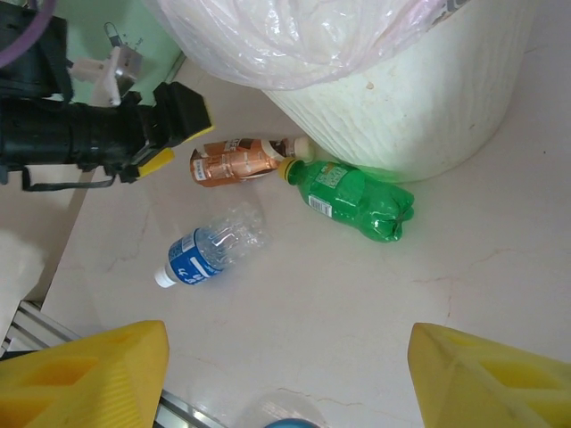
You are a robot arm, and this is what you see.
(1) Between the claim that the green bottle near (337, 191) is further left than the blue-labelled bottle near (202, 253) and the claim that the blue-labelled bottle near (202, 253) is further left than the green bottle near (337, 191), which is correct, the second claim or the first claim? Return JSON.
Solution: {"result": "the second claim"}
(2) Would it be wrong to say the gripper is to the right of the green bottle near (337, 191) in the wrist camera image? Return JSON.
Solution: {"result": "yes"}
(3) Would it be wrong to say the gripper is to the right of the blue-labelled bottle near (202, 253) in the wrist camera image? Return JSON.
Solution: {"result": "no"}
